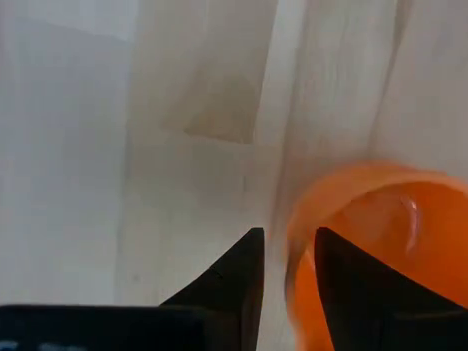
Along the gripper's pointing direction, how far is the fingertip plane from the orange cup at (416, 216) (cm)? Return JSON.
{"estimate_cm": 2.1}
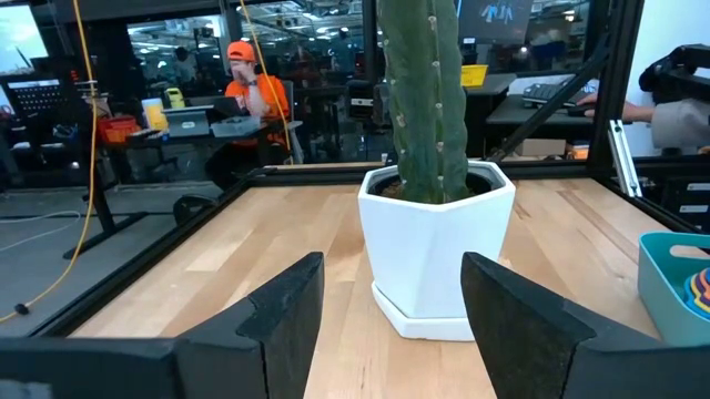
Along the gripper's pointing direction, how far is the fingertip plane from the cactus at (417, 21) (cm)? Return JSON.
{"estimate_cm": 20.5}
